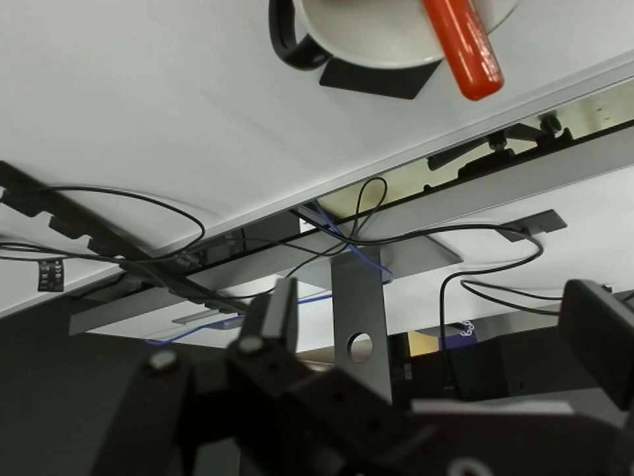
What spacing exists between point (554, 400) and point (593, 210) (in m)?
0.229

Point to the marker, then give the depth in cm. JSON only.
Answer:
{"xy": [463, 50], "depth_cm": 19.3}

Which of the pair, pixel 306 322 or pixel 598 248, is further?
pixel 306 322

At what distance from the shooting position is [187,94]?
371mm

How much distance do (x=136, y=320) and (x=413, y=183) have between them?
643 mm

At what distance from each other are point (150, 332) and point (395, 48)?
0.990 m

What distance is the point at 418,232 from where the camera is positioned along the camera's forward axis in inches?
23.71

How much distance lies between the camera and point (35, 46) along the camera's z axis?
32.3 centimetres

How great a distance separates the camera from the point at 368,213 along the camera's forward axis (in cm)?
63.7

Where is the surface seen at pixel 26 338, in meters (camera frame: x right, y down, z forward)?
(-0.611, 0.212, 1.046)

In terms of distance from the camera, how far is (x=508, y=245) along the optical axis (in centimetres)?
67.1

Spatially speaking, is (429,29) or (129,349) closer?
(429,29)

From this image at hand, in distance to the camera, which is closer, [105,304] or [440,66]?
[440,66]

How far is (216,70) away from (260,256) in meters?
0.429

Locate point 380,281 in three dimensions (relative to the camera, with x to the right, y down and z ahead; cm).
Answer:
(8.6, 5.9, 65.5)

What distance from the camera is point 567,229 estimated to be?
628 mm

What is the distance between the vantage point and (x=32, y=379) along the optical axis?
1.039 meters

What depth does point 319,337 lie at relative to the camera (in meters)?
1.201
